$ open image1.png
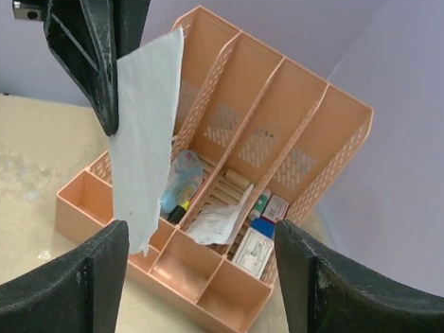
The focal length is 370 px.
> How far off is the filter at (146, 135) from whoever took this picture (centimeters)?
approx. 17.1 centimetres
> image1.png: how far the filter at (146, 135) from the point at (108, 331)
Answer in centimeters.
approx. 8.8 centimetres
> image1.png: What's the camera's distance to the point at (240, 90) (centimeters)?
approx. 65.9 centimetres
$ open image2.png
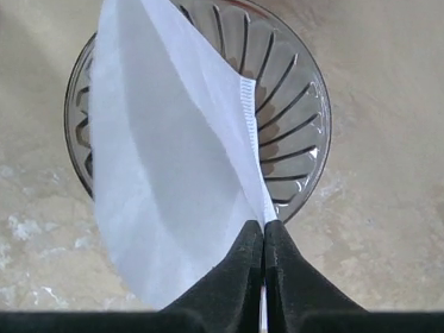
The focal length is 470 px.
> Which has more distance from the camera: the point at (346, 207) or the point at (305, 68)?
the point at (346, 207)
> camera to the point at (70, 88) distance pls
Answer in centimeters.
approx. 18.7 centimetres
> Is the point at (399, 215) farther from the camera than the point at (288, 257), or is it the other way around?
the point at (399, 215)
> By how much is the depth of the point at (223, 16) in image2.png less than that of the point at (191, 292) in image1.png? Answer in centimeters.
33.6 centimetres
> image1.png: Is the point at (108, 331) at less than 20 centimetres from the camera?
yes
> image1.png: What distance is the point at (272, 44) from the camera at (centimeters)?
approx. 78.5 centimetres
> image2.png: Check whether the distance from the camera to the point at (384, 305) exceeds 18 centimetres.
yes
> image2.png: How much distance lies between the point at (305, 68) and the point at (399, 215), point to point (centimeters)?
approx. 28.0 centimetres
